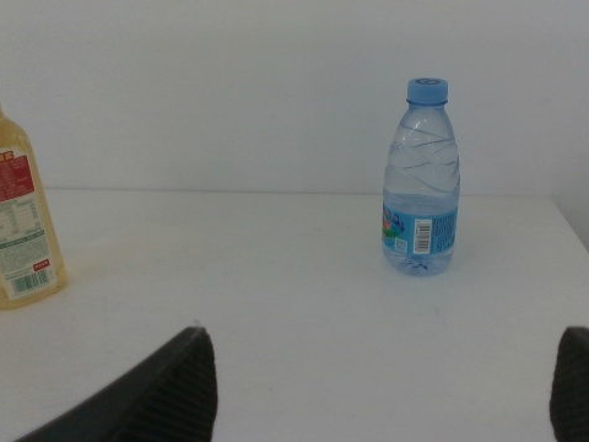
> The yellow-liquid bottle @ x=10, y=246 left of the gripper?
Yes.
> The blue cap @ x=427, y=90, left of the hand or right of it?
Right.
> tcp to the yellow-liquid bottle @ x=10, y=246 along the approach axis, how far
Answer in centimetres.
28.2 centimetres.
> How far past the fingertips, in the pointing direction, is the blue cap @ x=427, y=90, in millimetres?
333 millimetres.
